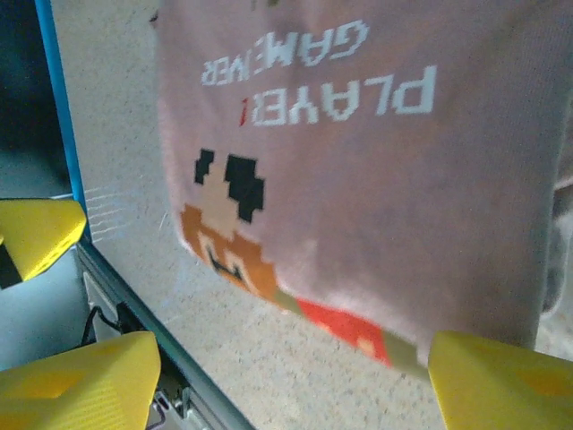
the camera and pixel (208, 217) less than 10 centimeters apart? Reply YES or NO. NO
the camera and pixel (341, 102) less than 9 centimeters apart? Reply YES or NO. NO
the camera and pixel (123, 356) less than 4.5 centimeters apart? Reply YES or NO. NO
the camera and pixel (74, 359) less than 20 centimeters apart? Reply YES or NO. YES
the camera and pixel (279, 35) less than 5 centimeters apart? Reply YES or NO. NO
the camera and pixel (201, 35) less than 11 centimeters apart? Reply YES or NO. NO
